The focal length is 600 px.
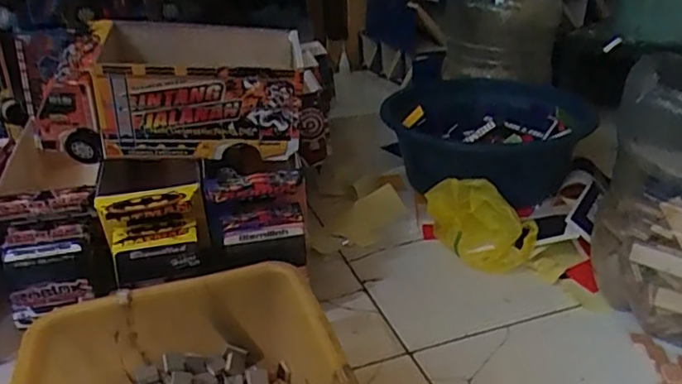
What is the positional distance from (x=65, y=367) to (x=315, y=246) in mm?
377

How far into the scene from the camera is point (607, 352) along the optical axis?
66.5 cm

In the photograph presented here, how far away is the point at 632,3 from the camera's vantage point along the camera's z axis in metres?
1.131

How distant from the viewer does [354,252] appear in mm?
880

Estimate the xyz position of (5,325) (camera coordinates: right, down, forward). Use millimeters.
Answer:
(-409, 163, 729)

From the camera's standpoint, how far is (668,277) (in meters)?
0.634

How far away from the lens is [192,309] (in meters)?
0.632

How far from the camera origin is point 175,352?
62.5cm

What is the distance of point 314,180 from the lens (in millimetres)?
1031

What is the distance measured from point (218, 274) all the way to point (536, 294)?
15.95 inches

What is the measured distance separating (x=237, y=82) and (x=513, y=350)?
0.444 meters

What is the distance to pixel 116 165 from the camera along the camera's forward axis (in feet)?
2.593

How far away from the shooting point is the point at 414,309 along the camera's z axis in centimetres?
75.9

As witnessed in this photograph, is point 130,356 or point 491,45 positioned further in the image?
point 491,45

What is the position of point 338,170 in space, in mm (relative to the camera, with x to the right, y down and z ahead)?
(-4, -39, 1114)

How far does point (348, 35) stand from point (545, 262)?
3.476ft

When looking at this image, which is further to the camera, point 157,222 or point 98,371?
point 157,222

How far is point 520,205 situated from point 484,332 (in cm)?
31.4

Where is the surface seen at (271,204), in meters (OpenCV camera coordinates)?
(-0.087, 0.015, 0.740)

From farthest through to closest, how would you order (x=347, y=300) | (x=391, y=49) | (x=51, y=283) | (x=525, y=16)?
(x=391, y=49)
(x=525, y=16)
(x=347, y=300)
(x=51, y=283)

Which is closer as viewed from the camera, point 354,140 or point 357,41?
point 354,140

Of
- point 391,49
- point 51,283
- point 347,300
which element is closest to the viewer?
point 51,283

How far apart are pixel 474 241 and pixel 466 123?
1.082 feet
